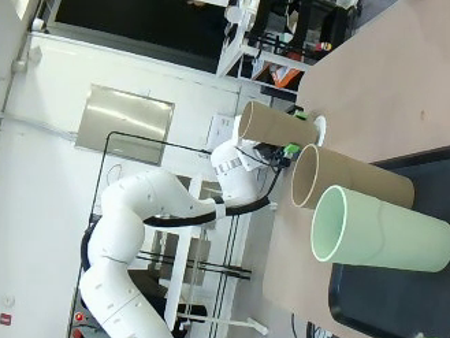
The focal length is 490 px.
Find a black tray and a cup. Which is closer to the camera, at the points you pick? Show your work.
Black tray: pixel (391, 305), depth ≈ 66.6 cm
Cup: pixel (359, 230), depth ≈ 51.1 cm
Depths: 51.1 < 66.6
Answer: cup
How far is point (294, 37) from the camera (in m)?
3.15
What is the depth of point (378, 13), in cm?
275.6
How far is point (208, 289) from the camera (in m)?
4.21
